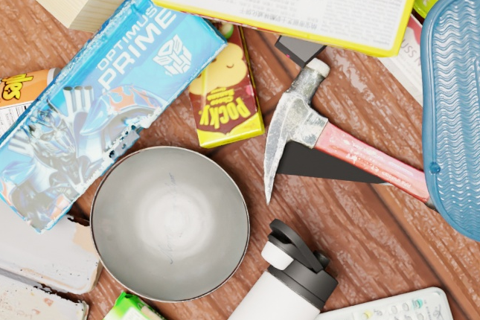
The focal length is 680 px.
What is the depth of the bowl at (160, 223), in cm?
66.0
